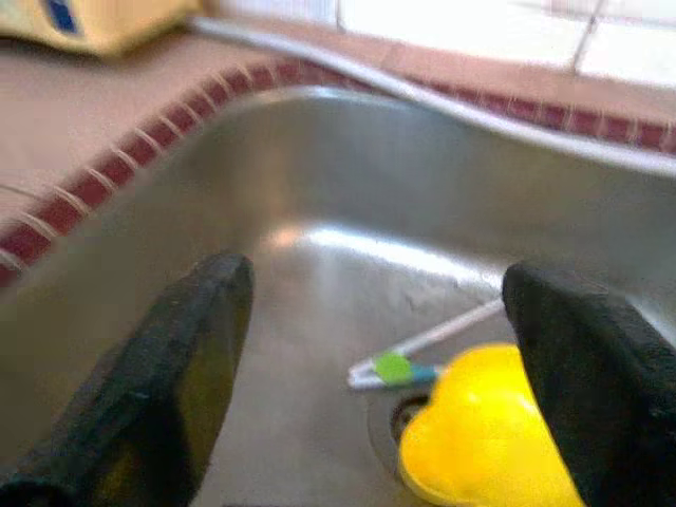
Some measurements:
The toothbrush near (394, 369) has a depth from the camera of 0.307 metres.
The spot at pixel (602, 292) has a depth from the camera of 0.074 metres.
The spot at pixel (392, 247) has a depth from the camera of 0.351 metres.
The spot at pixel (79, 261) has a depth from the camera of 0.199 metres.
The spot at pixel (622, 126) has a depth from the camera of 0.259 metres.
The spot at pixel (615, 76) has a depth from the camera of 0.300 metres.
